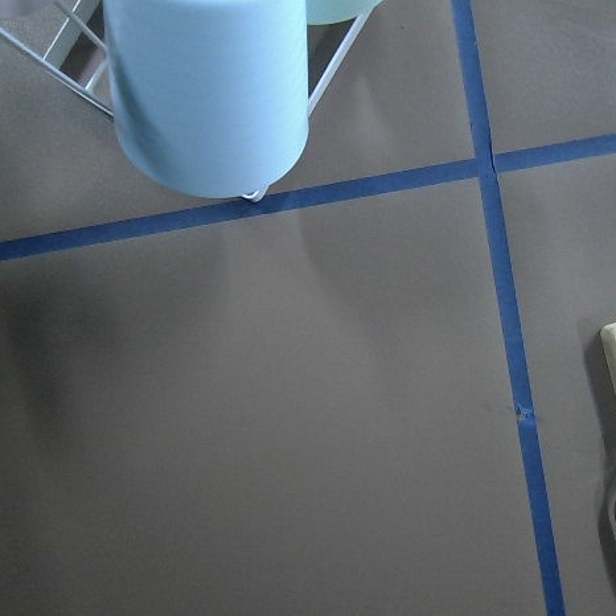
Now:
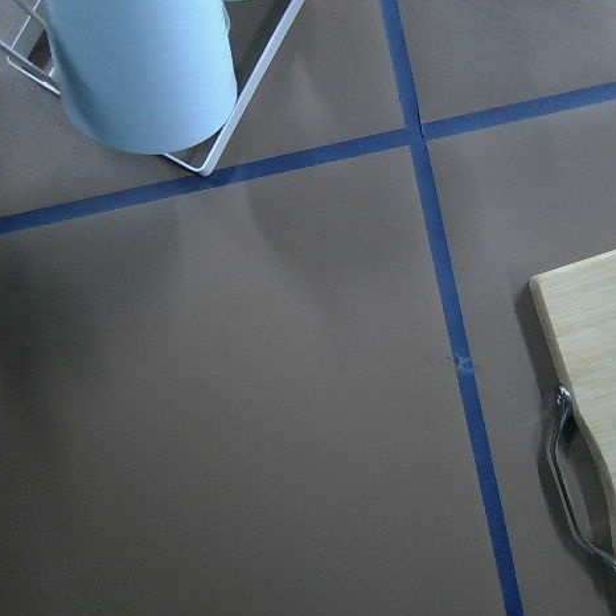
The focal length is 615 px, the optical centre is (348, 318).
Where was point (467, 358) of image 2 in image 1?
[529, 410]
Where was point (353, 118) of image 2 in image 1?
[419, 145]
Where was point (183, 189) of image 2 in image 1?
[230, 215]
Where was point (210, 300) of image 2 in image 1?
[256, 336]
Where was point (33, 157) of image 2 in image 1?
[68, 173]
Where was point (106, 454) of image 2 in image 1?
[139, 494]
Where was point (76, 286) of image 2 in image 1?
[111, 314]
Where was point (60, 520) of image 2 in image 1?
[88, 562]
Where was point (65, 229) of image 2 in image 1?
[101, 252]
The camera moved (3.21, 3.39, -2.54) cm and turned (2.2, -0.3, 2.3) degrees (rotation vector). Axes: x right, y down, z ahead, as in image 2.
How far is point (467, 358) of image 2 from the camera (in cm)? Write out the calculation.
Same point in image 1: (529, 410)
Lens distortion: small
Without the rotation = (529, 410) rotated by (-2.2, 0.3, -2.3) degrees = (538, 427)
Disparity in x = 538 - 467 = 71 px
Pixels from centre = 538 - 348 = 190 px
Depth = (focal length × move right - pixels from centre × move ahead) / disparity = (615 × 3.21 - 190 × (-2.54)) / 71 = (1974.15 - (-482.6)) / 71 = 2456.75 / 71 = 34.6 cm
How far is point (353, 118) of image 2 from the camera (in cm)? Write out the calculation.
Same point in image 1: (419, 145)
Lens distortion: small
Without the rotation = (419, 145) rotated by (-2.2, 0.3, -2.3) degrees = (415, 167)
Disparity in x = 415 - 353 = 62 px
Pixels from centre = 415 - 348 = 67 px
Depth = (focal length × move right - pixels from centre × move ahead) / disparity = (615 × 3.21 - 67 × (-2.54)) / 62 = (1974.15 - (-170.18)) / 62 = 2144.33 / 62 = 34.6 cm
